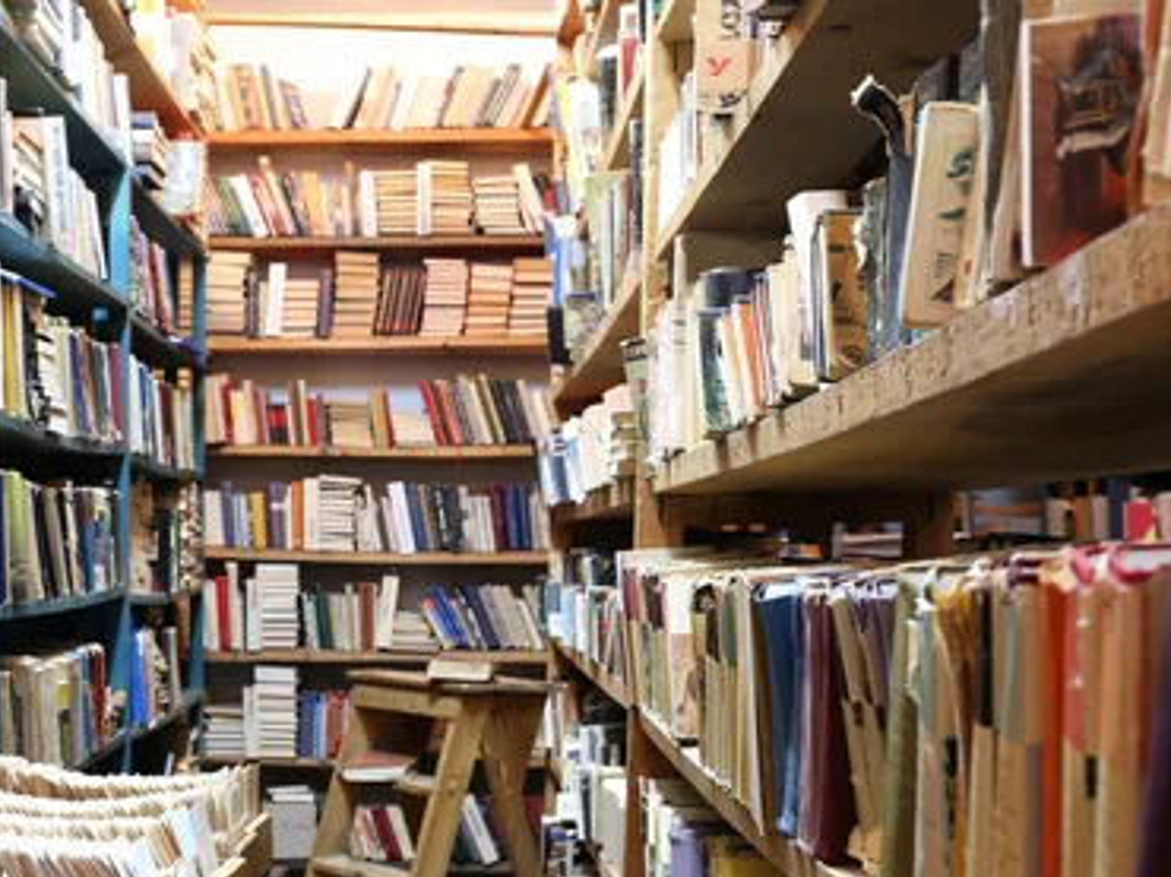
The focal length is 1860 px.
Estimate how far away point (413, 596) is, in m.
5.330
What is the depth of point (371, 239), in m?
5.103
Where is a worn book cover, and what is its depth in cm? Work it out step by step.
Location: (1077, 128)
Edge pixels: (1058, 261), (1090, 17)
Apparent span = √((1090 − 1058)² + (261 − 17)²) = 246 px
Actual span ≈ 18.1 cm
Depth = focal length × actual span / apparent span = 1860 × 18.1 / 246 = 136.9 cm
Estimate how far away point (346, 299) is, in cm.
513.8
